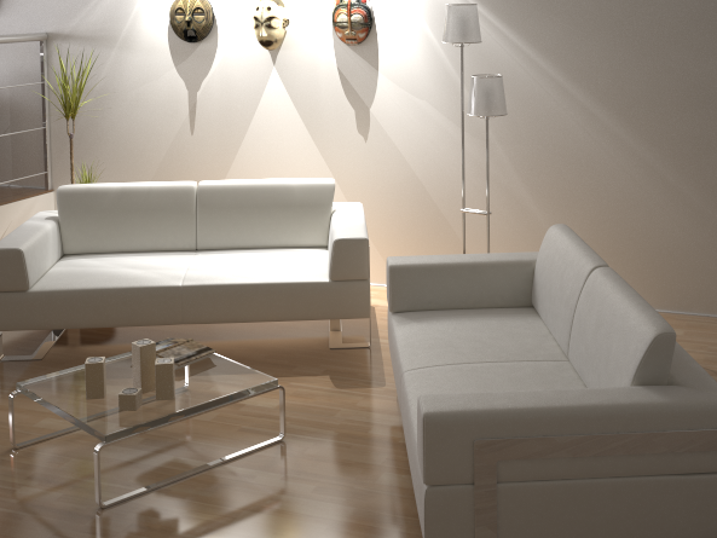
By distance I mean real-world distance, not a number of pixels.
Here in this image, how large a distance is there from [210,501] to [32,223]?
228 centimetres

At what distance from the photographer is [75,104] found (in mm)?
6315

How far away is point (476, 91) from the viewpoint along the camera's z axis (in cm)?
518

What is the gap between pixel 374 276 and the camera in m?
6.39

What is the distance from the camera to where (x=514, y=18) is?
567cm

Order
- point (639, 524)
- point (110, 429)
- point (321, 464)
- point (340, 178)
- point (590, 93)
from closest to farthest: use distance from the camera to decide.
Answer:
point (639, 524) < point (110, 429) < point (321, 464) < point (590, 93) < point (340, 178)

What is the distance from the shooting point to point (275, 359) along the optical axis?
5219 millimetres

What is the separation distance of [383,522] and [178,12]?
3.85 meters

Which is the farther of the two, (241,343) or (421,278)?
(241,343)

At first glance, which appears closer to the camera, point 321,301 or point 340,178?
point 321,301

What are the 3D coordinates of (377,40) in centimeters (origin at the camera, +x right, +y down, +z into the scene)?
(11, -131, 602)

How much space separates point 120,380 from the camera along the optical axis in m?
4.29

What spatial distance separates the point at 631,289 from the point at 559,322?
1.83 feet

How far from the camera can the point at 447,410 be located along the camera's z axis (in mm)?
3038

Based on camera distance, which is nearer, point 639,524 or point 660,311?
point 639,524

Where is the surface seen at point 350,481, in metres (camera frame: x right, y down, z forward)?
(-0.03, 0.74, 3.98)

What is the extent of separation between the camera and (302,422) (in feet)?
14.7

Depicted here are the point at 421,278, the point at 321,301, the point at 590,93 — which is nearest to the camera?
the point at 421,278

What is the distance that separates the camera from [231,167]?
6.61m

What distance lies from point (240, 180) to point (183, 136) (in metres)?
1.16

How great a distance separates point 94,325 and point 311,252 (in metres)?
1.14

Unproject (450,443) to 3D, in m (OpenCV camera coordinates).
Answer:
(0.25, 0.47, 3.04)

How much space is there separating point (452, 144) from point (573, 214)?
782 millimetres
